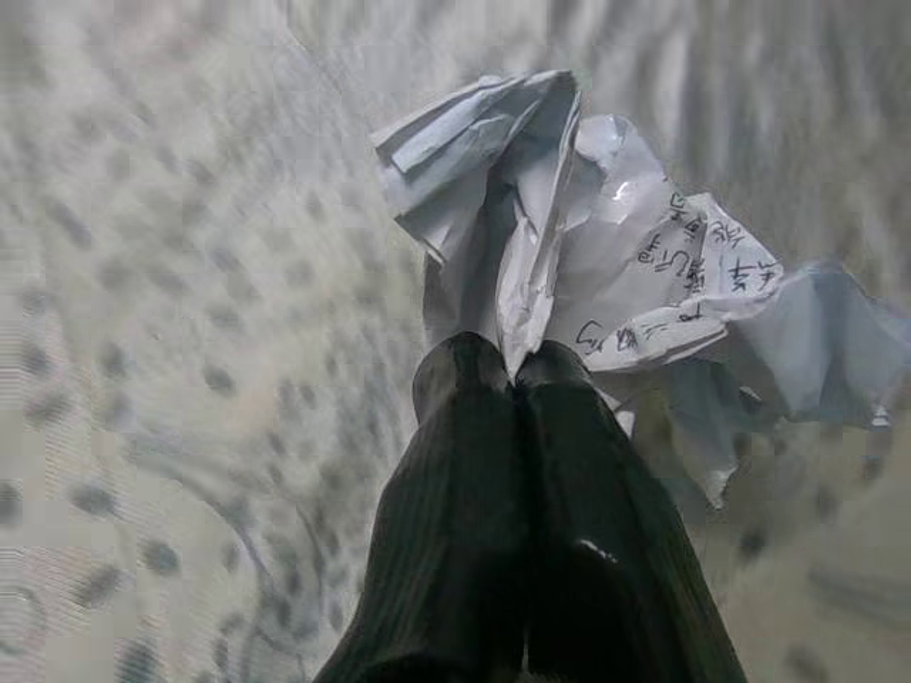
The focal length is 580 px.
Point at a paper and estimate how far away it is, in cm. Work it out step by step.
Pixel: (555, 228)
Edge pixels: (390, 129), (795, 418)
Apparent span = √((795 − 390)² + (418 − 129)²) = 498 px
True span ≈ 9.0 cm
Depth = focal length × true span / apparent span = 580 × 9.0 / 498 = 10.5 cm
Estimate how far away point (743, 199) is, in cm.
16.4
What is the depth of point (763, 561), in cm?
11.0
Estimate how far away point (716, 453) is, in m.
0.118
